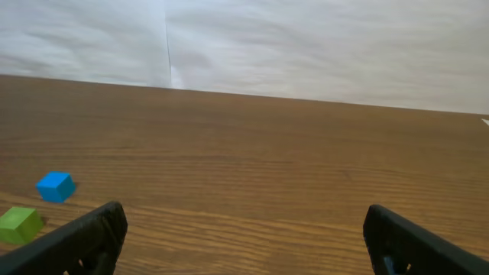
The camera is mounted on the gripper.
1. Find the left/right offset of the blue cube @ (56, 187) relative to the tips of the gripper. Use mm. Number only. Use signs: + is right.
-233
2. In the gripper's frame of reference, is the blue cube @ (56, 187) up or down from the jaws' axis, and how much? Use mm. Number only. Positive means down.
122
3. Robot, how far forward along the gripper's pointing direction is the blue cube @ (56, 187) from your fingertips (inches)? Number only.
6
